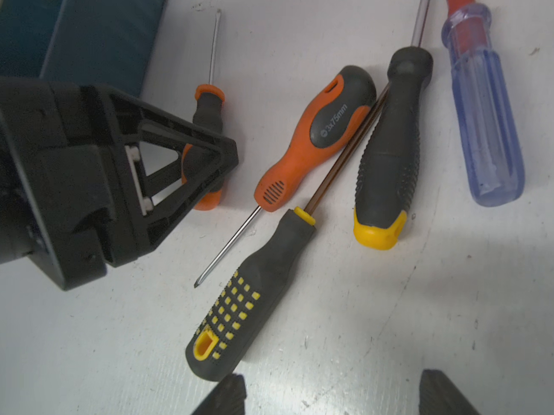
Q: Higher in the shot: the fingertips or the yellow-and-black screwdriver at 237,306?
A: the yellow-and-black screwdriver at 237,306
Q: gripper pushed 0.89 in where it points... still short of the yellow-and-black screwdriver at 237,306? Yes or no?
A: yes
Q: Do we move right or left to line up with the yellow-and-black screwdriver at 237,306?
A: left
